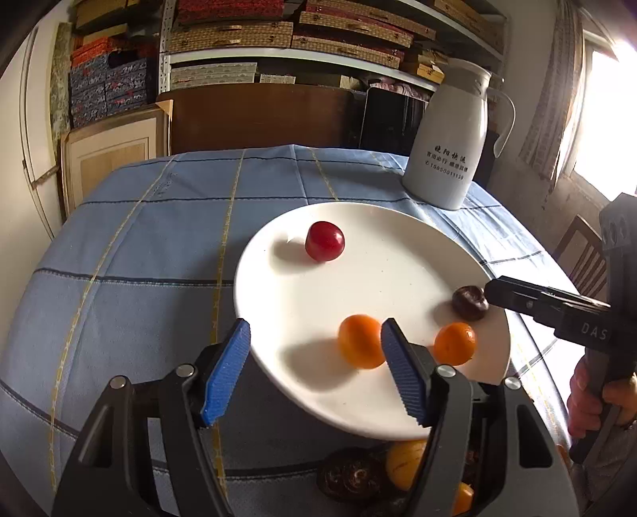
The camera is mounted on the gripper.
Q1. Is the camera more than 0.3 m away from the white plate at (278, 317)?
Options: Yes | No
A1. No

Q2. Tell me the distance between the camera and the orange at (360, 346).
Options: 0.069 m | 0.151 m | 0.102 m
A2. 0.151 m

Q3. Which is further off, point (129, 358) or point (361, 236)?
Options: point (129, 358) | point (361, 236)
A3. point (361, 236)

Q4. How far back from the lens is point (209, 157)?
Options: 0.742 m | 1.217 m | 1.996 m | 0.452 m
A4. 0.452 m

Q5. Where along the depth axis is point (215, 180), counting from the camera?
Options: 0.558 m | 0.375 m
A5. 0.375 m

Q6. Check the photo: how much farther is point (520, 199) than point (381, 275)?
Options: 4.064 m | 0.858 m | 1.441 m | 2.420 m
A6. 0.858 m

Q7. How far is point (416, 339) from where the picture was taken?
Options: 0.132 m | 0.283 m | 0.194 m | 0.415 m
A7. 0.194 m

Q8. How far is the white plate at (278, 317) from the orange at (360, 346)?
Options: 0.043 m | 0.070 m
A8. 0.070 m

